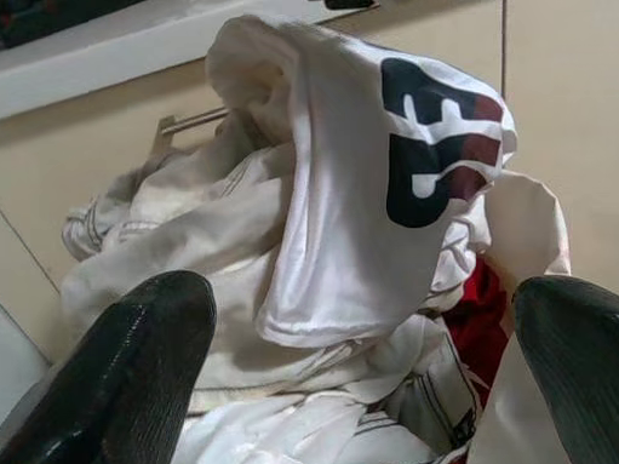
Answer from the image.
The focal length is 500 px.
Estimate, in the real 3D scene, the distance from the white garment located at 347,199 to the spot at 125,252.
approx. 12.6 cm
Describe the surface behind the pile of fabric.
It is a beige, tile-like surface with thin dark seams.
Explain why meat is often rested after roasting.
Resting lets the juices settle back through the meat, so less runs out when it is cut.
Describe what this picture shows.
Two dark gripper fingers frame a heap of mostly white and cream fabric, with a dark logo on the top piece and a bit of red showing lower down.
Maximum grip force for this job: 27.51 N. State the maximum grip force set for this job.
The maximum grip force is 27.51 N.
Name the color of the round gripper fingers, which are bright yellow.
They're black, not yellow.
what is distance of the spot at 116,225 to the camera
approx. 32.2 cm
